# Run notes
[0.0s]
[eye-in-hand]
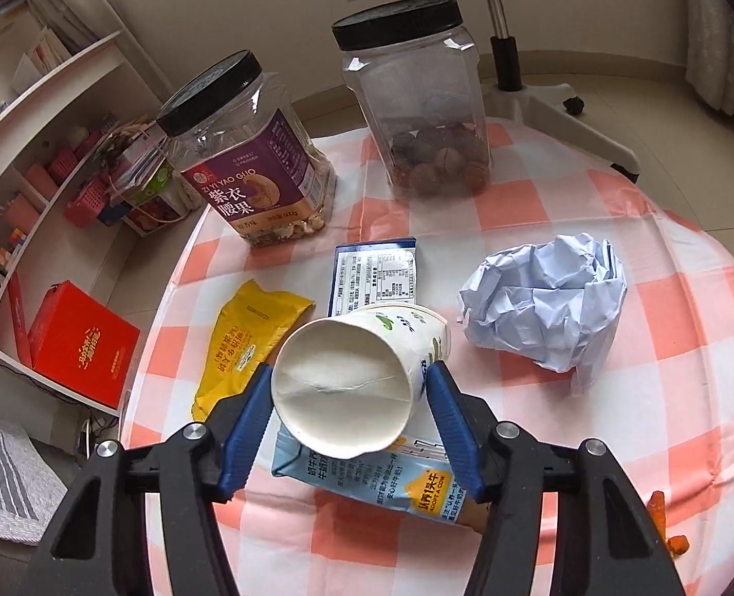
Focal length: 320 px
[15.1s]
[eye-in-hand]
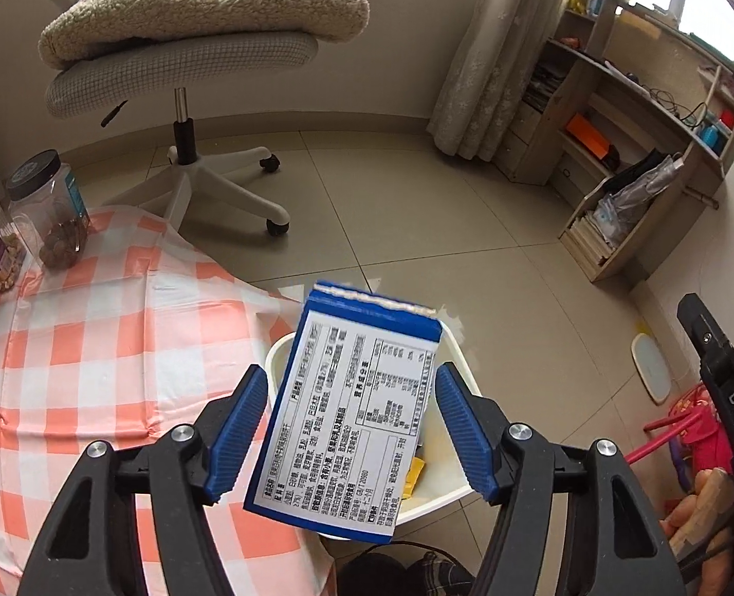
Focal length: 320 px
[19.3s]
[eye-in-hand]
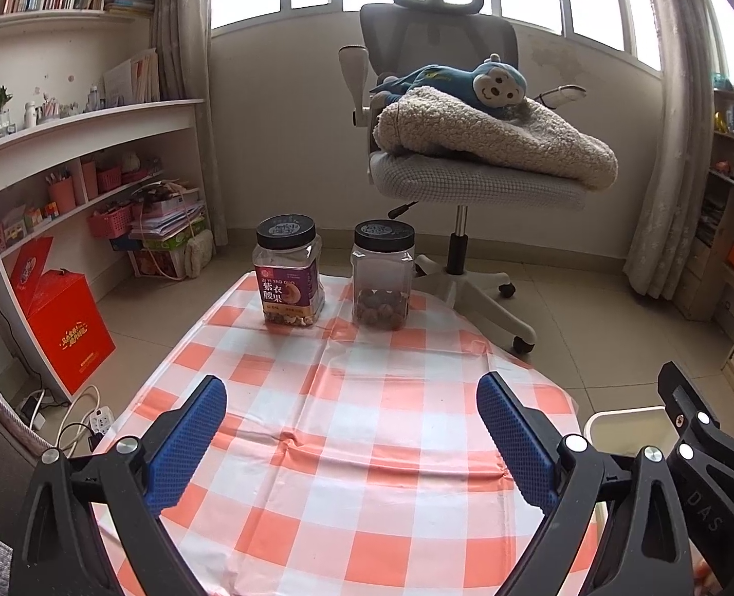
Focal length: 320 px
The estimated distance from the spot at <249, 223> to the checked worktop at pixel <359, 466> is 1339 millimeters.
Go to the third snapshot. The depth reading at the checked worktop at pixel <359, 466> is 315 millimeters.
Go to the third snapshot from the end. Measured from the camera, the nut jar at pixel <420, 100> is 184 millimeters away.
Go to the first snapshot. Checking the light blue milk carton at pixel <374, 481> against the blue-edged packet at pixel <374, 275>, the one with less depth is the light blue milk carton.
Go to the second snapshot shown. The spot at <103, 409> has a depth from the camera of 231 millimeters.
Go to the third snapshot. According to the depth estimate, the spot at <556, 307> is 1033 millimeters from the camera.
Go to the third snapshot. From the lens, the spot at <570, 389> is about 708 millimeters away.
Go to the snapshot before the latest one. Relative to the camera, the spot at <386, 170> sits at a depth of 1083 millimeters.
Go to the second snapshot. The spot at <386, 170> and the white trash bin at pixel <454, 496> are 1052 millimeters apart.
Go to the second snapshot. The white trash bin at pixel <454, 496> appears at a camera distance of 264 millimeters.
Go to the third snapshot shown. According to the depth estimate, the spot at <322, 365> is 445 millimeters from the camera.
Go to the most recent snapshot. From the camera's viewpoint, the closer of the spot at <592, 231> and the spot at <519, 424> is the spot at <519, 424>.
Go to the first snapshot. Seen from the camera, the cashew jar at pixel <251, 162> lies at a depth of 205 millimeters.
